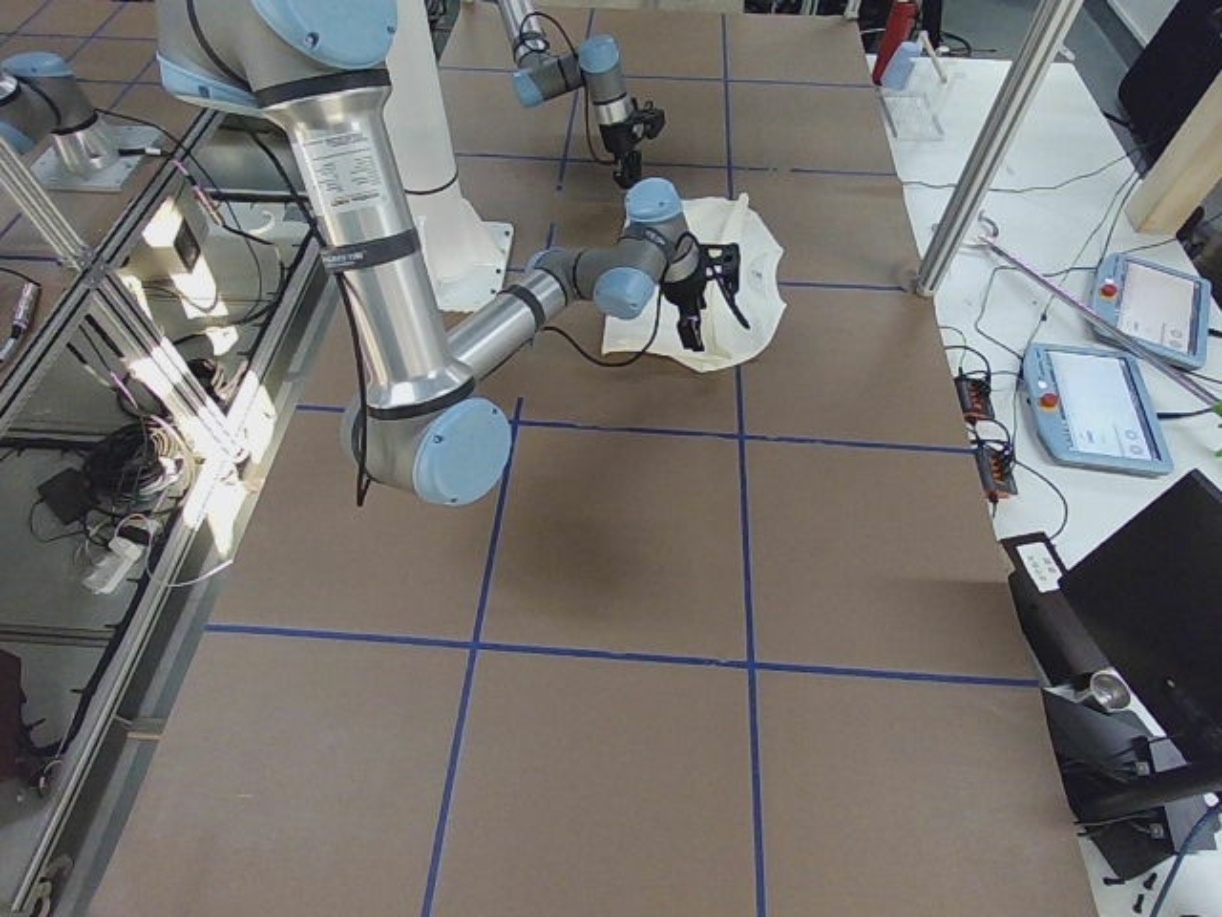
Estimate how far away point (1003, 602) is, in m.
1.061
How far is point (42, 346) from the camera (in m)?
1.423
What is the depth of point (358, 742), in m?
0.947
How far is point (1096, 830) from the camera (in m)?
0.963
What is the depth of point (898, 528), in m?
1.131
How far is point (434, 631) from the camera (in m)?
1.032
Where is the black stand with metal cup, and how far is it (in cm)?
(1137, 799), 91.2 cm
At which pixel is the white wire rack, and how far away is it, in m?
(913, 109), 2.007 m
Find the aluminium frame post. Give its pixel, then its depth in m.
(1051, 33), 1.014 m
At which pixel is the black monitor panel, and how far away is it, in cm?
(1150, 587), 86.5 cm
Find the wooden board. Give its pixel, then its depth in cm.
(1186, 174), 159.2 cm
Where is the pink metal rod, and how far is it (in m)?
(1102, 318), 1.502 m
